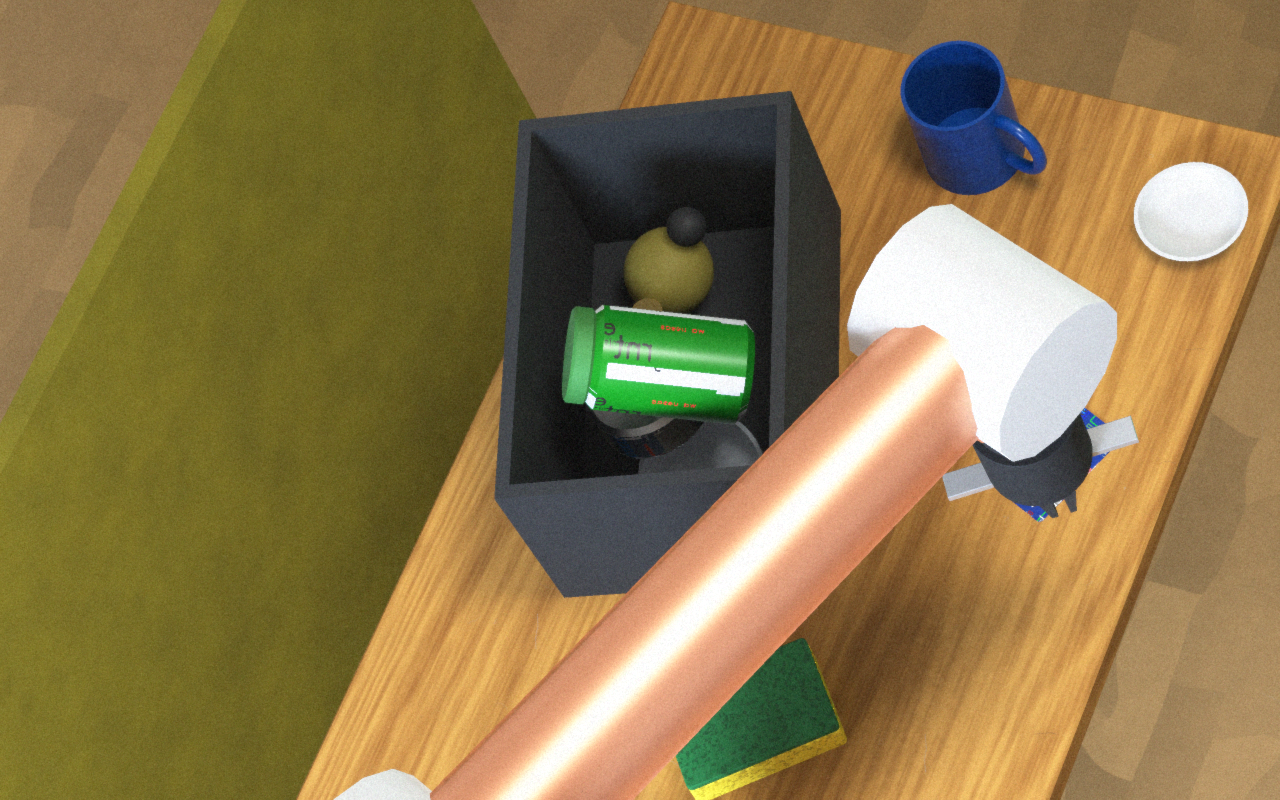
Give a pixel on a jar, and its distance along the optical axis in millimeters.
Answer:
(659,363), 2224 millimeters

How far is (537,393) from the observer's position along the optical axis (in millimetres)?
2304

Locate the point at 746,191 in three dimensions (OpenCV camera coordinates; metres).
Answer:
(0.078, -0.153, 2.410)

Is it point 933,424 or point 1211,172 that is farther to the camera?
point 1211,172

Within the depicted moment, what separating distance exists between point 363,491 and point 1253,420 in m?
0.960

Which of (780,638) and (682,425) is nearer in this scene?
(780,638)

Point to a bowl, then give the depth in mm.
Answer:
[1191,211], 2366 mm

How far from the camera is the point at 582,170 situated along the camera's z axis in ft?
7.848

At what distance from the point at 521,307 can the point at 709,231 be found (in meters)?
0.234

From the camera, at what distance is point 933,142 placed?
236.9cm

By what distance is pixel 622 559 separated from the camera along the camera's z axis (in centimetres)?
229.8

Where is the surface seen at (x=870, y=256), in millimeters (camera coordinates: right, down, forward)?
(170, -106, 2424)

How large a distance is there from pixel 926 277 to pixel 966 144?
52.1cm

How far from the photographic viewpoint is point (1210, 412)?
3.264m

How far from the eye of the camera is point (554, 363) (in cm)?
235.3

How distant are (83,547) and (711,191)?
532 mm

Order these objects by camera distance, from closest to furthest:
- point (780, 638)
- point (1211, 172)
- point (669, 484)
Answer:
point (780, 638) < point (669, 484) < point (1211, 172)

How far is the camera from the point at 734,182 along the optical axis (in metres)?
2.399

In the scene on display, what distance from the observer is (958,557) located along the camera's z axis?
2296 mm
